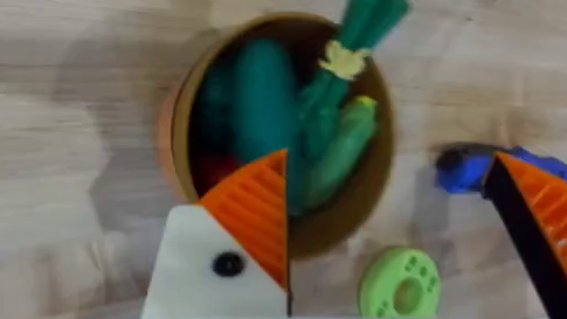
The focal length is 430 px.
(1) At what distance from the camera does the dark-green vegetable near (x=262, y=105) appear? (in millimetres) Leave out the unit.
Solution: 256
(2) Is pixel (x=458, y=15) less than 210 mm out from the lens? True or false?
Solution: false
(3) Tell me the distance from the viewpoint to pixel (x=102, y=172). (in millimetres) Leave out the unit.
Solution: 284
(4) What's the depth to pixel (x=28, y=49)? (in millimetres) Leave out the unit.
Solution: 266
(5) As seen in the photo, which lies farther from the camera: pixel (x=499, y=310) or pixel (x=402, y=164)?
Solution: pixel (x=499, y=310)
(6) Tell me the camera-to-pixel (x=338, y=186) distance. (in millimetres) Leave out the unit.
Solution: 286
